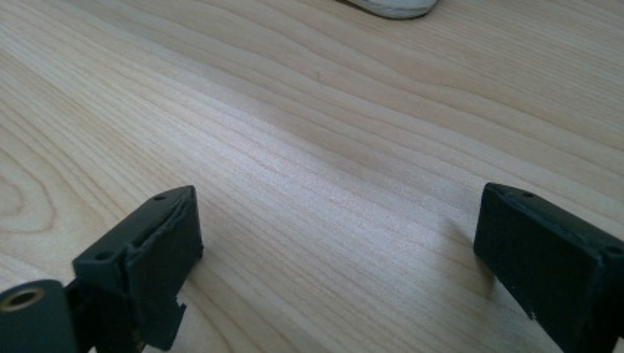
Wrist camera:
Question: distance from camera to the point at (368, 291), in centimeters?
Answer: 9.4 cm

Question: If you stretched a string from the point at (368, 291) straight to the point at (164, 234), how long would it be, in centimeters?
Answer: 5.9 cm

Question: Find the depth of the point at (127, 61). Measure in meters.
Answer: 0.138 m

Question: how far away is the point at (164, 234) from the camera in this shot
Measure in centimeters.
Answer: 6.6 cm

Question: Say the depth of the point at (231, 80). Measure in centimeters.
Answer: 13.3 cm

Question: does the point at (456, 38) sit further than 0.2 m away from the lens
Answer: No

